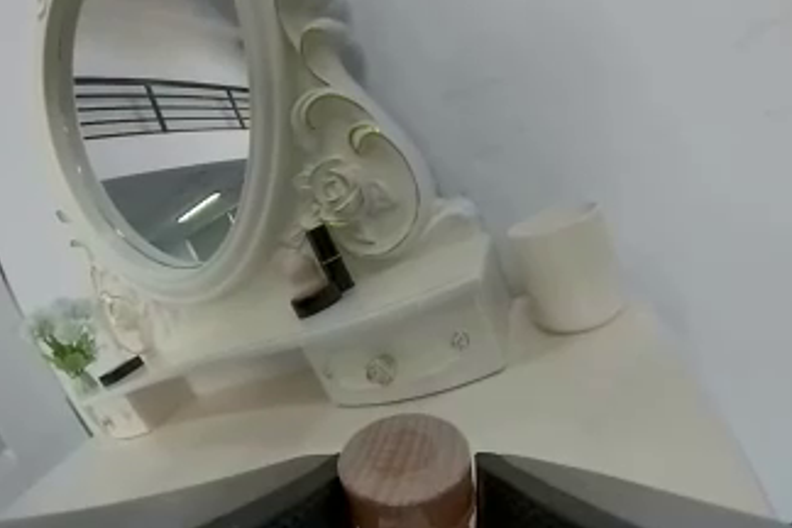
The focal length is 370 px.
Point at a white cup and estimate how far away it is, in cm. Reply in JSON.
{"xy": [568, 262], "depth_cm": 27.9}
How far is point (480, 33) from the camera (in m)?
0.326
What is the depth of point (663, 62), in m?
0.302
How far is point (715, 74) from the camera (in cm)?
29.4
